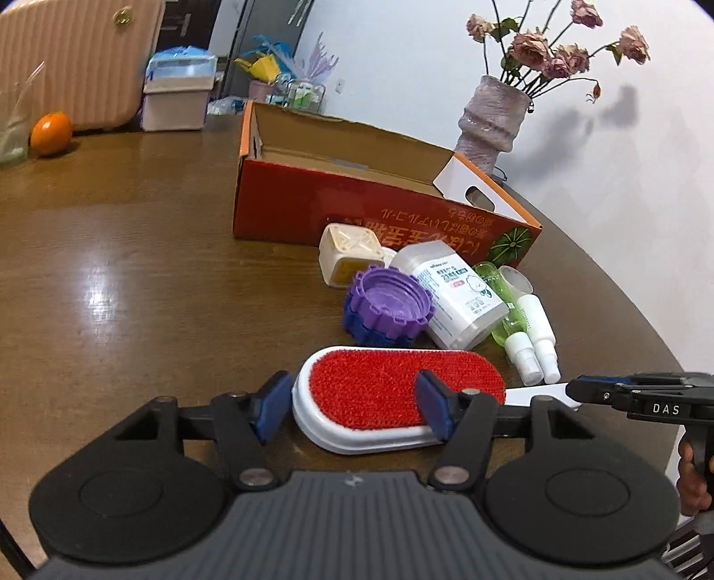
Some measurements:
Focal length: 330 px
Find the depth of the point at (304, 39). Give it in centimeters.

214.2 centimeters, roughly.

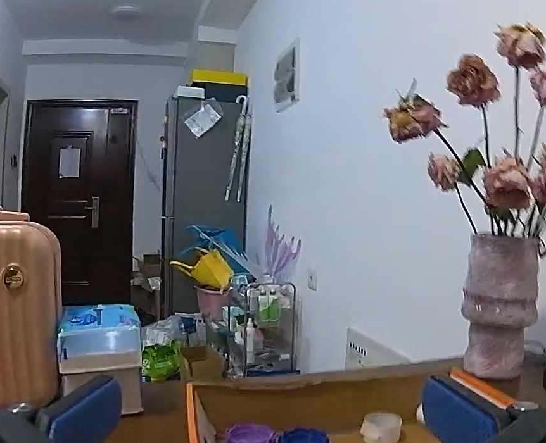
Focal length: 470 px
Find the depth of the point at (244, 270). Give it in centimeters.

260.4 centimeters, roughly.

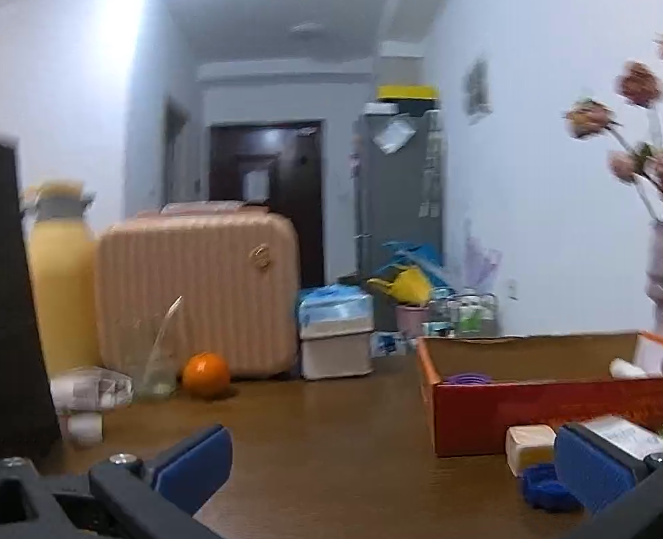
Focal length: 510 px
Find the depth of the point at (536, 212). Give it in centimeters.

187.5 centimeters, roughly.

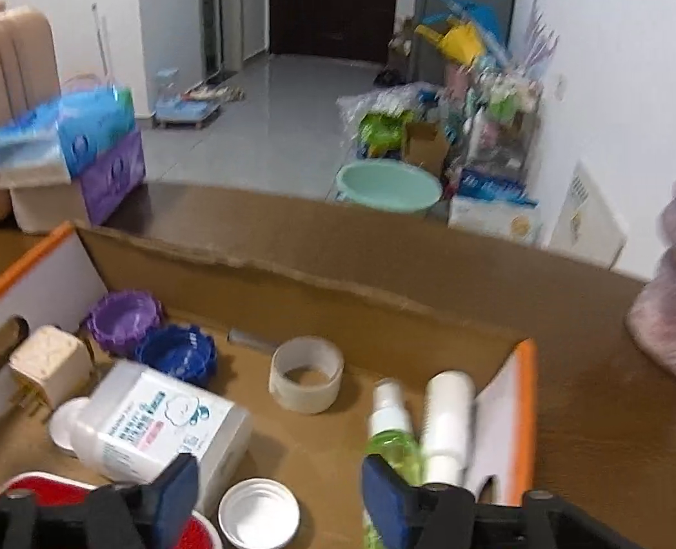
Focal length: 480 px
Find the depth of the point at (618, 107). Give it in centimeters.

100.4 centimeters, roughly.

